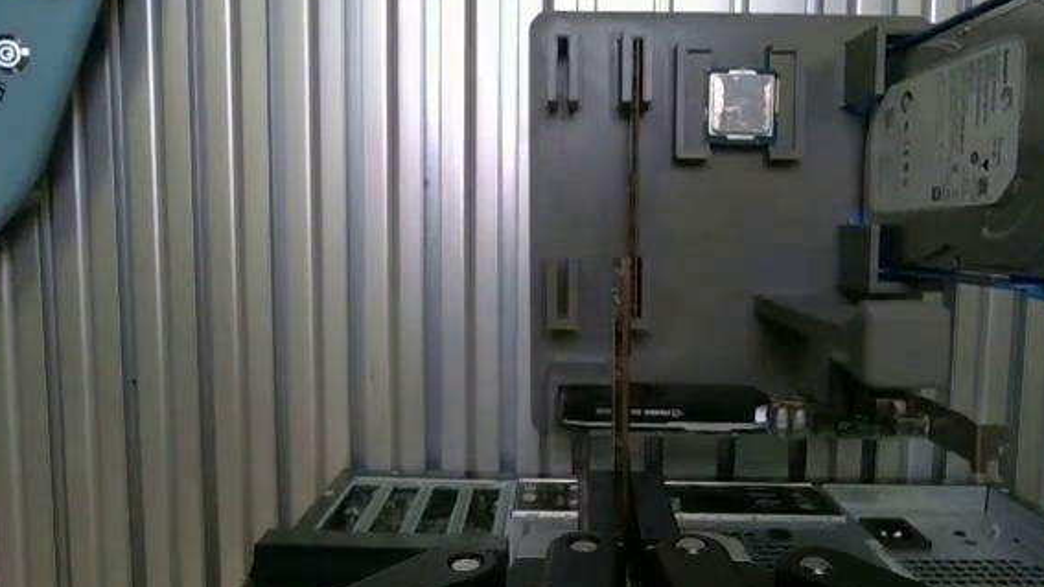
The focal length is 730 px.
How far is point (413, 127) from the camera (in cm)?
37.2
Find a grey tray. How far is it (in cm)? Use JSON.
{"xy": [713, 253], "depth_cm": 37.3}
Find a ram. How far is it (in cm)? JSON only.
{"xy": [634, 194], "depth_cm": 36.2}
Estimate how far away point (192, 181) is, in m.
0.370
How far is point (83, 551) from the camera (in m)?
0.387
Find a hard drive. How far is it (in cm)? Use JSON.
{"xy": [980, 140], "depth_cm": 27.4}
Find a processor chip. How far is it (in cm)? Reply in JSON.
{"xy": [744, 105], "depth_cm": 35.5}
